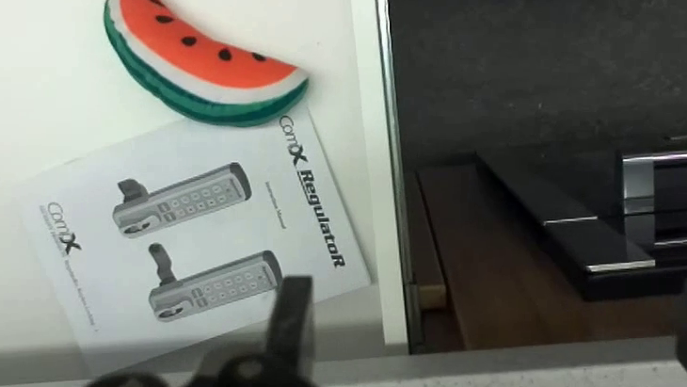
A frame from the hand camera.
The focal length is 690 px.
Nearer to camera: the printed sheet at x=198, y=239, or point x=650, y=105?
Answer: The printed sheet at x=198, y=239.
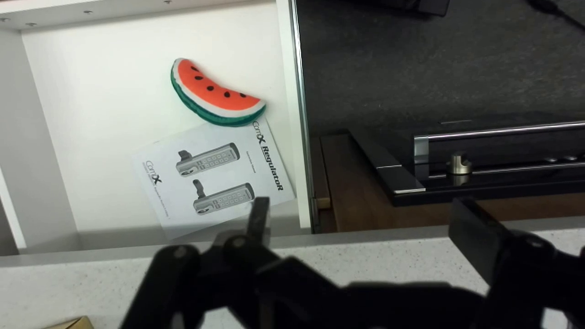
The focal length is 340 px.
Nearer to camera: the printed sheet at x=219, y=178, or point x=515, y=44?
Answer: The printed sheet at x=219, y=178.
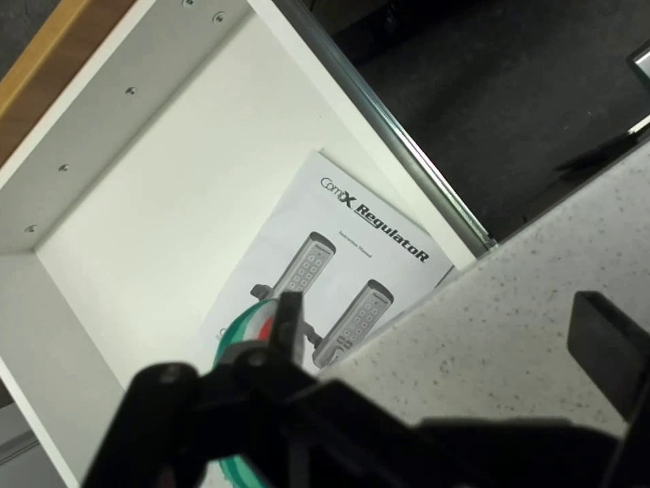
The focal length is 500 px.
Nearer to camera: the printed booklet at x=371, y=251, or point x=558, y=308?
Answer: Point x=558, y=308.
